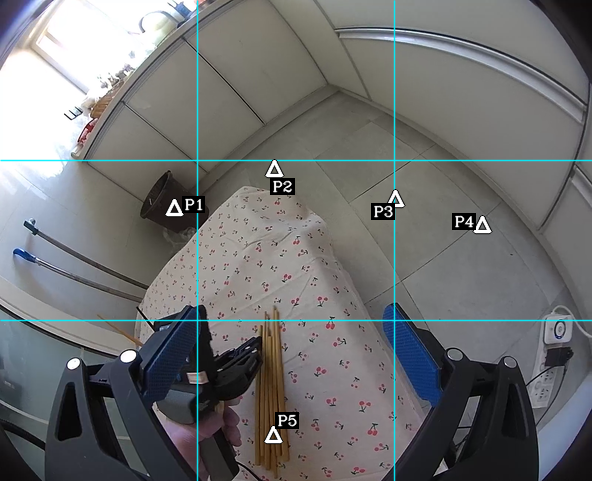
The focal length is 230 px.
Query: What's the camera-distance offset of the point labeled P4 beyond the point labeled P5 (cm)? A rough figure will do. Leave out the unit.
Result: 18
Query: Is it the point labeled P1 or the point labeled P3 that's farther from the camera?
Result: point labeled P1
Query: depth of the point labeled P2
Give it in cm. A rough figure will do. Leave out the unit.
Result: 98
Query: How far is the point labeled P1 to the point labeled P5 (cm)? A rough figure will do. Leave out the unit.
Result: 97
